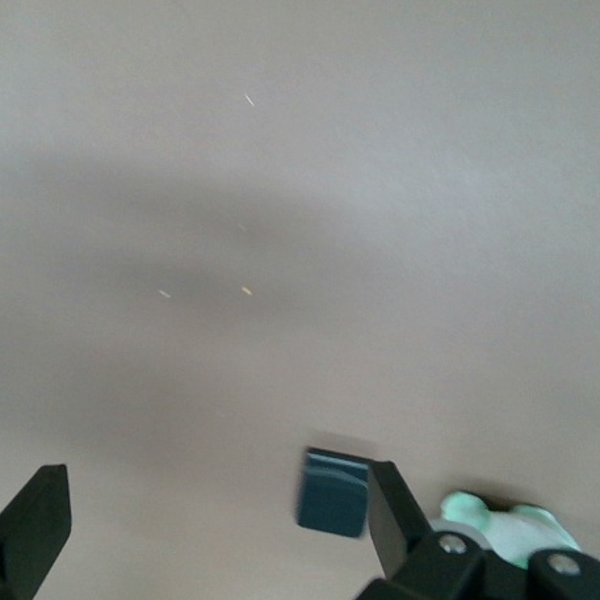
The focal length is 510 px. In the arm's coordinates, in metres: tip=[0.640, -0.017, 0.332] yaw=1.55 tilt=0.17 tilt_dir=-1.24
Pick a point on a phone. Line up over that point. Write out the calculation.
Phone: at (332, 490)
Going straight down, the gripper lands at: (292, 289)
Error right in the picture: about 0.041 m
Error up in the picture: about -0.205 m
Picture right, in the arm's axes = (cos(yaw), sin(yaw)) = (cos(1.55), sin(1.55)) = (0.021, 1.000)
Picture up, in the arm's axes = (-sin(yaw), cos(yaw)) = (-1.000, 0.021)
Move = error right * picture right + error up * picture up = 0.041 * (0.021, 1.000) + (-0.205) * (-1.000, 0.021) = (0.206, 0.037) m
Goal = tip + move = (0.640, -0.017) + (0.206, 0.037) = (0.846, 0.020) m
Distance to move = sqrt(0.206^2 + 0.037^2) = 0.209 m
Lined up to begin with (within 0.02 m)? 0.209 >= 0.02, so no
